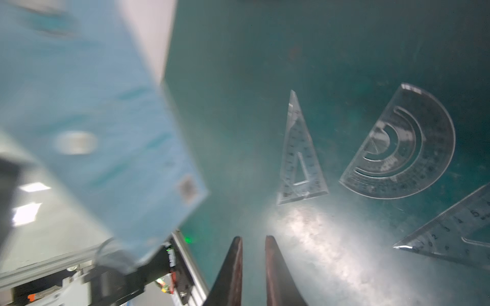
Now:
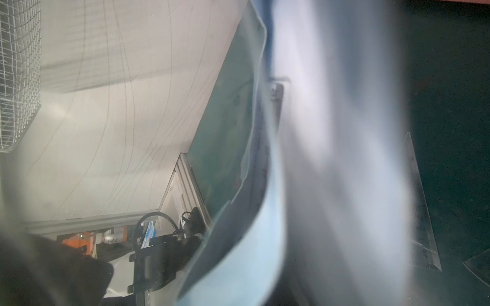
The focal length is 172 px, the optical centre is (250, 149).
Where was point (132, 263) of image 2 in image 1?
[86, 284]
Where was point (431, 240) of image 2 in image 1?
[320, 170]
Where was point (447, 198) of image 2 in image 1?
[323, 133]
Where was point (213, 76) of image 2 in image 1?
[158, 86]
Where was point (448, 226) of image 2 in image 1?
[328, 155]
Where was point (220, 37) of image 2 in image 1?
[156, 47]
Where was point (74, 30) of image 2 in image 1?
out of view
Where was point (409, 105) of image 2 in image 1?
[291, 68]
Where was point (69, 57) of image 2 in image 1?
out of view
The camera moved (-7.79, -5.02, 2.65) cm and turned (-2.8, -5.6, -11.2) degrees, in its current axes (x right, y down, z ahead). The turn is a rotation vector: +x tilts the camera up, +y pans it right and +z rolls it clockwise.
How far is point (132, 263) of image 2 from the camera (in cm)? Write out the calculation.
In image 1: (86, 284)
Lens distortion: small, but non-square pixels can throw off triangulation
Depth ≈ 31.8 cm
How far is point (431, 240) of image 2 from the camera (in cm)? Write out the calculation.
In image 1: (320, 170)
Lens distortion: small, but non-square pixels can throw off triangulation
Depth ≈ 16.2 cm
